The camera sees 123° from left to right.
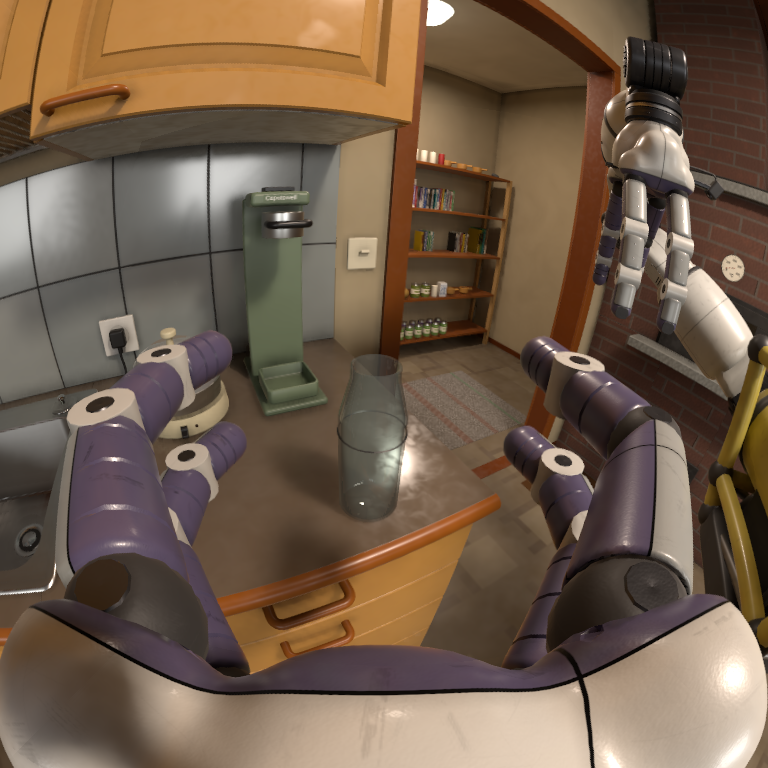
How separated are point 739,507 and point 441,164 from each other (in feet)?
8.651

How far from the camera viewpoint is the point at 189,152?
544 millimetres

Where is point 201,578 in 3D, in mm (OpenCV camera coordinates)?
(-70, 75, 111)

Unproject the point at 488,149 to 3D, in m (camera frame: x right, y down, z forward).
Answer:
(0.940, -2.110, 2.656)

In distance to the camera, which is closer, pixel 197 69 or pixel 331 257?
pixel 197 69

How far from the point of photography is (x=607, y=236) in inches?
18.01

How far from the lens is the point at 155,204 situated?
1.842ft

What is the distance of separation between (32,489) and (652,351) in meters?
2.126

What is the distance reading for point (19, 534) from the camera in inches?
16.36

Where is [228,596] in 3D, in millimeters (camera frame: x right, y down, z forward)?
(-165, 225, 309)

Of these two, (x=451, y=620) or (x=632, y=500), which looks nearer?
(x=632, y=500)

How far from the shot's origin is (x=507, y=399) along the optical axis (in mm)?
2457

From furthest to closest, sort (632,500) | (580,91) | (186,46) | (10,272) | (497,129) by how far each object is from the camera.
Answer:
(497,129), (580,91), (10,272), (186,46), (632,500)

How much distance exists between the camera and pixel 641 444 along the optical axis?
0.085 meters

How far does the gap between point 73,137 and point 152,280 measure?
0.388 metres

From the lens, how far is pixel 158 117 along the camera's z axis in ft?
1.000

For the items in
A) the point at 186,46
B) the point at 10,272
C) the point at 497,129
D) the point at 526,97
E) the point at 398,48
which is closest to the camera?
the point at 186,46

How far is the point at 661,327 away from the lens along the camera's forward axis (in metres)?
0.307

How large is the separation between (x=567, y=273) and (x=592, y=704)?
1778 millimetres

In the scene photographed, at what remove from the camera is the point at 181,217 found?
1.980 feet

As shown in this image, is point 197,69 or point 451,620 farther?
point 451,620

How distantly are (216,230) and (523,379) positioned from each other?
101.76 inches

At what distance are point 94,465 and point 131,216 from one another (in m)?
0.742
